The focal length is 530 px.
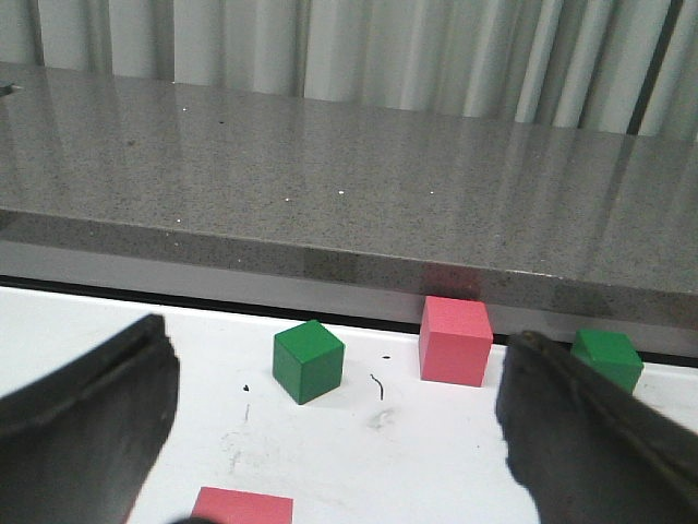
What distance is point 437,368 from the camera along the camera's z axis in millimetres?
522

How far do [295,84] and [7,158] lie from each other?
621 mm

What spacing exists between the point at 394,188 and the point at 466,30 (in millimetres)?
537

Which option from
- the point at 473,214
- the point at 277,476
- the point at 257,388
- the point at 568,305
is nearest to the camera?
the point at 277,476

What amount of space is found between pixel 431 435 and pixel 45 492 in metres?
0.438

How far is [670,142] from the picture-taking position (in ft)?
3.582

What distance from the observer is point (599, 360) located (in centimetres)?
50.7

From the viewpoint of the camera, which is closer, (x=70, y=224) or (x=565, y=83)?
(x=70, y=224)

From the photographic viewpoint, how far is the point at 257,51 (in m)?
1.097

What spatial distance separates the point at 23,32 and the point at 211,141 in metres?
0.629

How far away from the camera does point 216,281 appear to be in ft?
1.929

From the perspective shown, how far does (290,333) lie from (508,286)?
0.231m

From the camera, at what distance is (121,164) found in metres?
0.701

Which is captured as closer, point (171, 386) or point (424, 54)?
point (171, 386)

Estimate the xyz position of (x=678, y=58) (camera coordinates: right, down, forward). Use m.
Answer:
(0.644, -0.351, 1.055)

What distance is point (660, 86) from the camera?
3.540 feet

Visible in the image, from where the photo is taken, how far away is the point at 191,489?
0.403 m

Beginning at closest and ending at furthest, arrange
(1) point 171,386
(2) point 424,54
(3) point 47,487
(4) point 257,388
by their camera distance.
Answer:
(3) point 47,487, (1) point 171,386, (4) point 257,388, (2) point 424,54

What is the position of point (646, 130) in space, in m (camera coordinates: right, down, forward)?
(0.616, -0.223, 1.122)

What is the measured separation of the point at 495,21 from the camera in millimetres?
1042

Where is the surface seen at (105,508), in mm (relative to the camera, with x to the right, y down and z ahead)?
(-39, 43, 86)

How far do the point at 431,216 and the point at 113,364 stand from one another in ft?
1.914

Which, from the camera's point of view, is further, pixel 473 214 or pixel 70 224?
pixel 473 214
